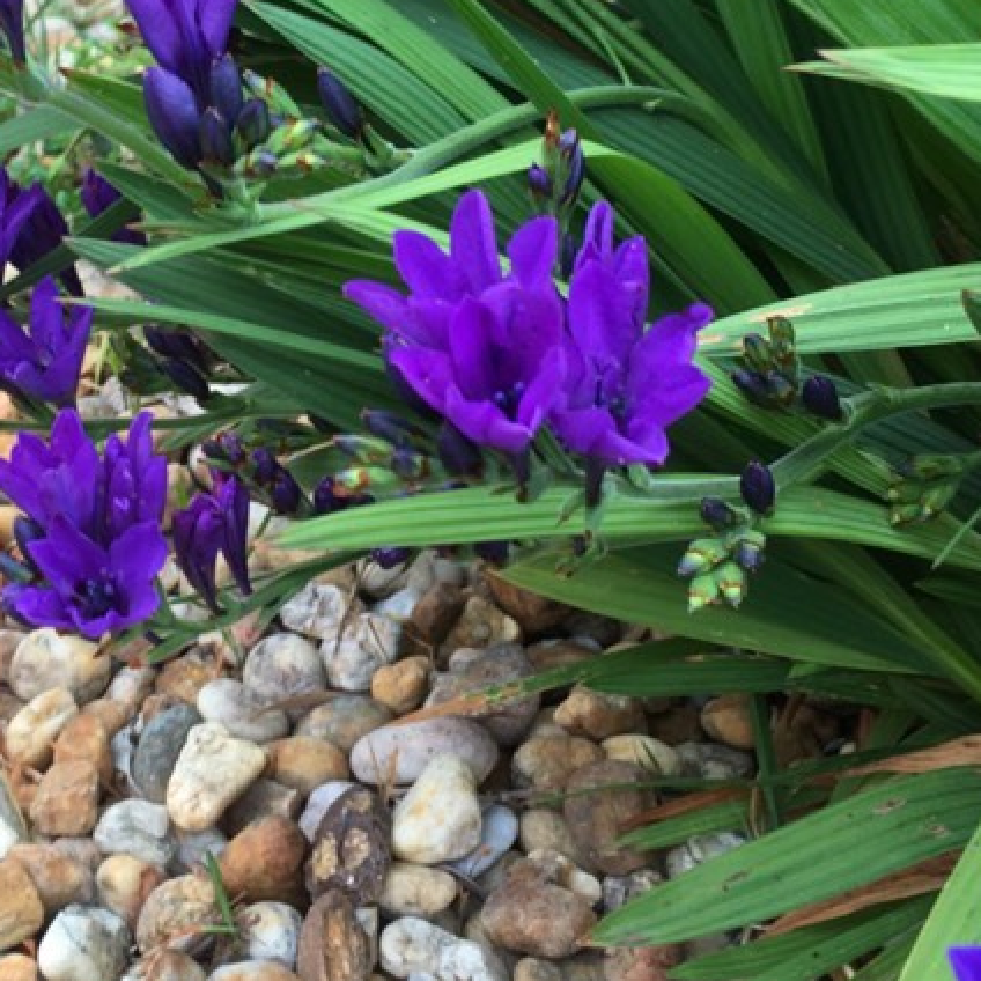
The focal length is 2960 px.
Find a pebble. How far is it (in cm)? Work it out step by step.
Location: (422, 750)
Opposite edges: (350, 757), (493, 741)
Apparent span = √((493 − 350)² + (757 − 741)²) = 144 px
Physical span ≈ 4.4 cm
Depth = focal length × physical span / apparent span = 2960 × 4.4 / 144 = 90.4 cm
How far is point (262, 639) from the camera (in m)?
0.964
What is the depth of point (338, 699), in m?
0.937
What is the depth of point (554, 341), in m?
0.619
